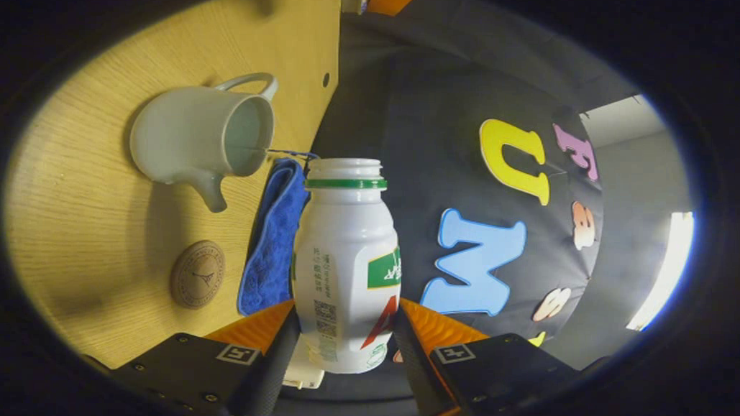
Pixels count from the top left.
What's the as-the-crow-flies distance from the bottle near [347, 264] to the spot at [450, 187], in centimetres? Answer: 53.7
What's the as-the-crow-flies distance from the spot at [387, 243] to the spot at [362, 368], in centimetres? Answer: 9.2
What's the as-the-crow-flies distance from the spot at [393, 200] to the spot at [534, 293], in centimetres? Answer: 53.6
What's the as-the-crow-flies distance from the spot at [541, 214] to the spot at [428, 275], in centimetres? Answer: 40.0
In this photo, does the spot at [450, 187] lie less than 120 cm from the point the shot was taken from? Answer: yep
depth check: the bottle near [347, 264] vs the spot at [428, 275], which is farther Answer: spot at [428, 275]
Which is nearer to us in this shot, the spot at [393, 200] or the spot at [362, 368]? Answer: spot at [362, 368]
Verify: the spot at [387, 243] has smaller depth from the camera than the spot at [534, 293]. Answer: yep
